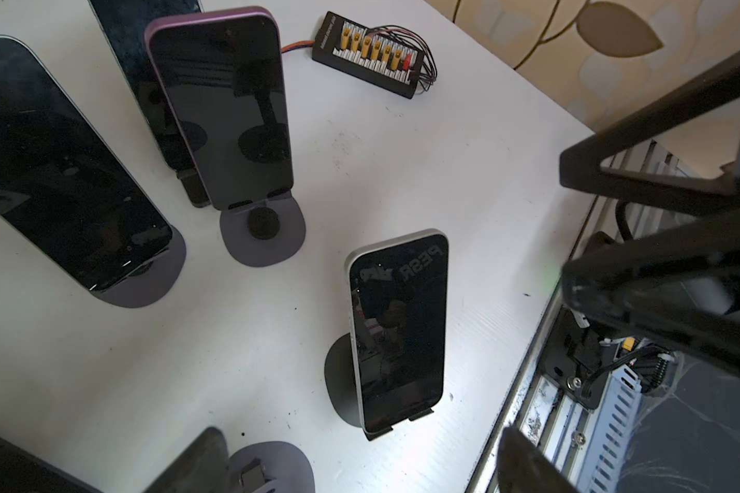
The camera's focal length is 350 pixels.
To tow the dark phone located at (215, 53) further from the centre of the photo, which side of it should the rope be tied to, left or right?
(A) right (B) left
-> (B) left
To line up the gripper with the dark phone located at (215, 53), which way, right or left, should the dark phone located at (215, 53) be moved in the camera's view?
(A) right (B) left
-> (A) right
